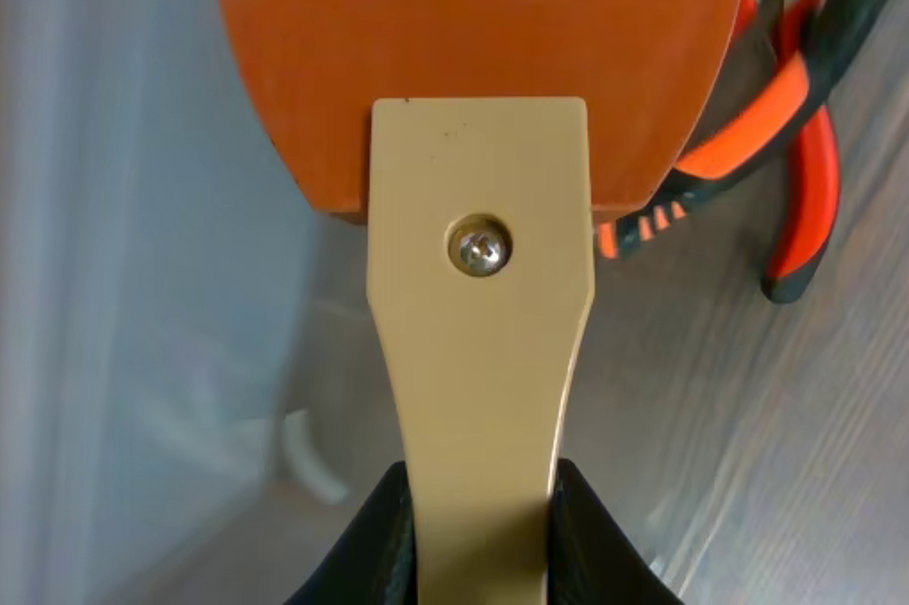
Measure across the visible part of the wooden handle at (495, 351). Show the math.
True size: about 2.6 cm
Opposite edges: (384, 351), (575, 351)
Size in pixels = 575 - 384 = 191 px
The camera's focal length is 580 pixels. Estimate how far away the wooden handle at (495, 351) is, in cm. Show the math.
Distance = focal length * true size / size in pixels = 580 * 2.6 / 191 = 7.9 cm
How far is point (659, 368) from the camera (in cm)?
18.8
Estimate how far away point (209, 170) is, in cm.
20.9
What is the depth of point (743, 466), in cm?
18.9
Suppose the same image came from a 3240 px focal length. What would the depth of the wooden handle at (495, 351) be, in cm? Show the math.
Distance = focal length * true size / size in pixels = 3240 * 2.6 / 191 = 44.1 cm
